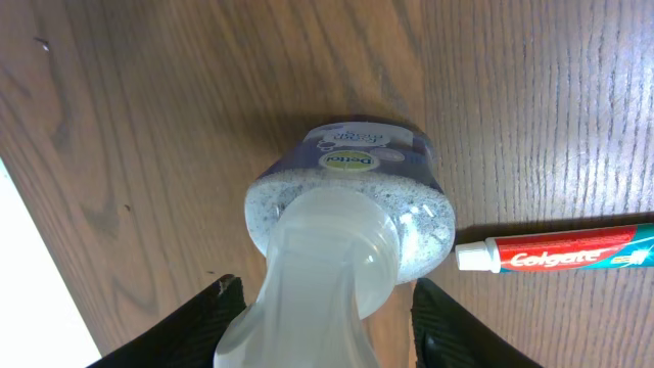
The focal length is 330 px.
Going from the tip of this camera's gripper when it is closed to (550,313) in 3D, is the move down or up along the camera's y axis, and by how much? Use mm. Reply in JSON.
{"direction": "down", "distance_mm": 57}

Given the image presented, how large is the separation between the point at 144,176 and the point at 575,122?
0.960 ft

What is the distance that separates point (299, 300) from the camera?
0.08 metres

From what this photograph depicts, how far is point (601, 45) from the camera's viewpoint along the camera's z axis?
0.17 metres

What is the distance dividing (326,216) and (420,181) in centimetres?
4.1

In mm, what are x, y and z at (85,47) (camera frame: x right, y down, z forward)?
(-166, -94, 228)

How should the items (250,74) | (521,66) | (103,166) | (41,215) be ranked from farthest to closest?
1. (41,215)
2. (103,166)
3. (250,74)
4. (521,66)

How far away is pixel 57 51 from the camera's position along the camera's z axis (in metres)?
0.23

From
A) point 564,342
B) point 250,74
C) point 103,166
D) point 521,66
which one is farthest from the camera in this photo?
point 103,166

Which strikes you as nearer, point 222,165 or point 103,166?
point 222,165

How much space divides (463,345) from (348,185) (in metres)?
0.06

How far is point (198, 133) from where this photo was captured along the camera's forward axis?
0.770 ft

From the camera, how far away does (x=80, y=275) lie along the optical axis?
322 millimetres

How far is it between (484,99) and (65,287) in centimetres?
41.1

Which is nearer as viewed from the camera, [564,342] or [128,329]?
[564,342]

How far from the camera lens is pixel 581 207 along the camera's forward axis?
0.20 meters

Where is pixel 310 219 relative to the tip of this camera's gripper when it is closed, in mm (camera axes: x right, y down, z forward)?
(-4, -24, 5)

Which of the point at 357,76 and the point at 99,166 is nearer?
the point at 357,76

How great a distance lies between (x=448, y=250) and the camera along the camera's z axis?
123 millimetres

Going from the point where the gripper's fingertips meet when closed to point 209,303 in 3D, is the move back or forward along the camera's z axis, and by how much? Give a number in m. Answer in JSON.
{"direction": "back", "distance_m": 0.017}

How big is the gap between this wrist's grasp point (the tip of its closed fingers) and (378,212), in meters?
0.03

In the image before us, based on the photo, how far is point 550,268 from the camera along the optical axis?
7.74 inches

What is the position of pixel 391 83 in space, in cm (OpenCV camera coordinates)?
(4.0, -5.8, 19.5)

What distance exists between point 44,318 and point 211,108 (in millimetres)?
315

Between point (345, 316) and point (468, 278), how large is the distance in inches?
7.42

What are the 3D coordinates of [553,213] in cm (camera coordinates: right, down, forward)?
(14.2, 1.9, 20.4)

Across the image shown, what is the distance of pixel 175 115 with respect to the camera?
0.23 m
